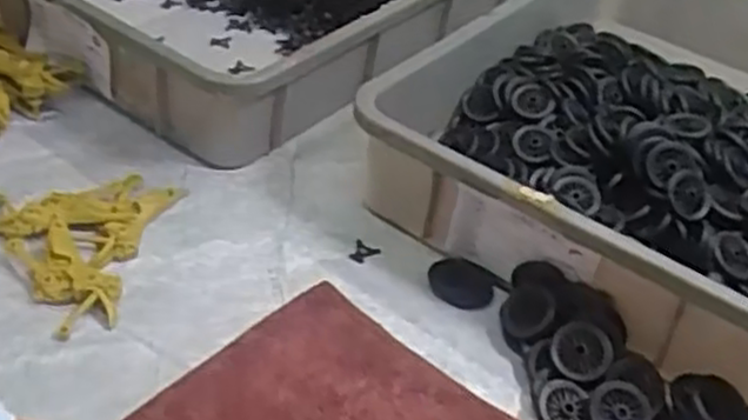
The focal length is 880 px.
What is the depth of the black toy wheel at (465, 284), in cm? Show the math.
Edges: (428, 282), (494, 282)
Real size ≈ 4.8 cm
Size in the image = 494 − 428 = 66 px
Distance = focal length × real size ÷ size in the image = 880 × 4.8 ÷ 66 = 64.0 cm
